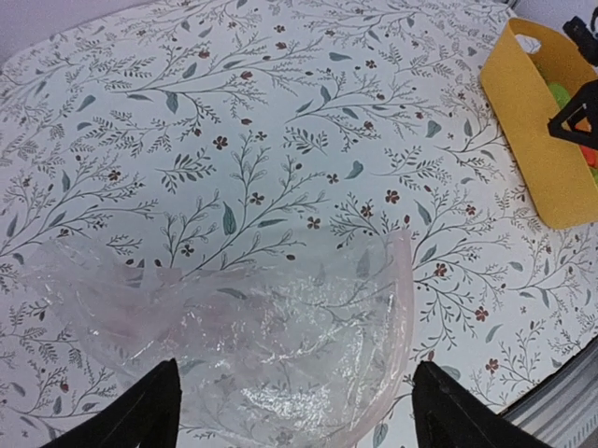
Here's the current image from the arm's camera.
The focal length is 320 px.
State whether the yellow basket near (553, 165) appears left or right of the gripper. right
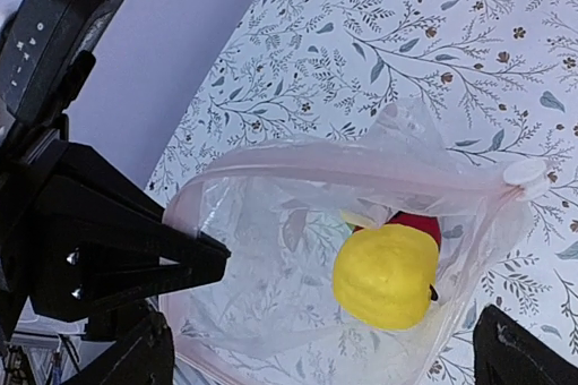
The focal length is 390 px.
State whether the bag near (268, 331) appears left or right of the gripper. left
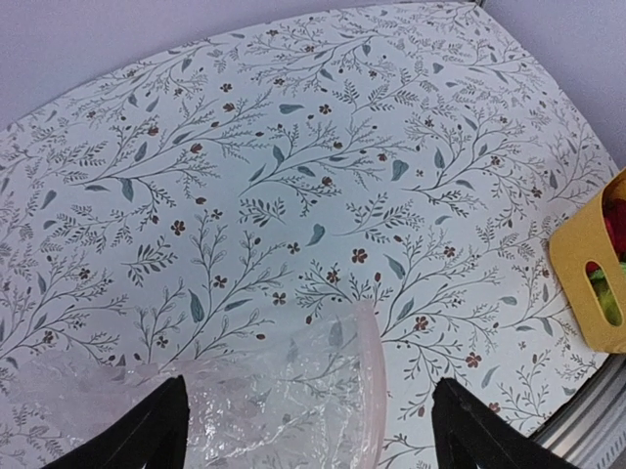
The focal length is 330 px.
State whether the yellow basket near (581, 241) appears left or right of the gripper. right
